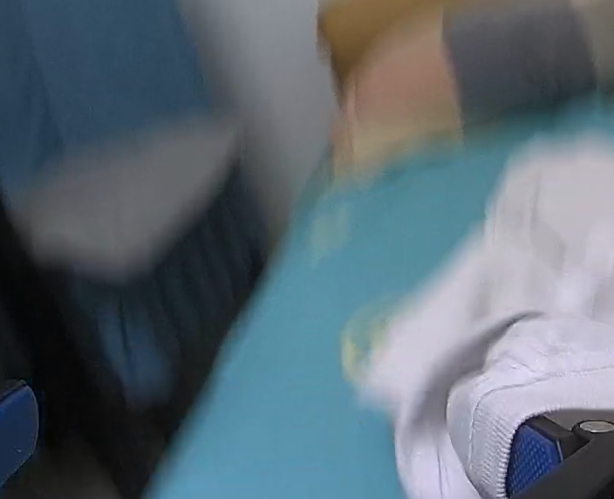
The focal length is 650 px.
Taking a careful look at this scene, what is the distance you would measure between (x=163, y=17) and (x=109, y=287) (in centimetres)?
46.1

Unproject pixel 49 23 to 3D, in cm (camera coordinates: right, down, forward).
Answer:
(-47.2, -41.9, 108.1)

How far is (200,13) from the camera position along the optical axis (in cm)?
118.3

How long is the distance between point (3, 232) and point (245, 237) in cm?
45.7

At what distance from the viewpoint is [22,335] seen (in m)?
0.753

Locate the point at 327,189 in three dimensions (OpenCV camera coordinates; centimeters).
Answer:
(2.1, -6.2, 67.2)

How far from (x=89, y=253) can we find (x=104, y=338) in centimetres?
15.2

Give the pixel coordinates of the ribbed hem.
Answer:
(482, 431)

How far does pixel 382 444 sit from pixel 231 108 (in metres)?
1.024

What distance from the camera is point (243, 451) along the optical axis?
0.351m

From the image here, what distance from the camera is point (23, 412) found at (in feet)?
0.396

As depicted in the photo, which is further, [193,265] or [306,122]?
[306,122]

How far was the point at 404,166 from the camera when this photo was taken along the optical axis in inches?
25.55

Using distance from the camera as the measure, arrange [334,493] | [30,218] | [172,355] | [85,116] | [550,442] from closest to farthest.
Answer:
[550,442] < [334,493] < [30,218] < [172,355] < [85,116]

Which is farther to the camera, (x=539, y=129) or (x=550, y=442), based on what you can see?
(x=539, y=129)

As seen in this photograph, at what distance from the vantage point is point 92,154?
104.7cm

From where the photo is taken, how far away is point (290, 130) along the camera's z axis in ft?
4.053

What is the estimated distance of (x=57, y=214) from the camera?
777 millimetres
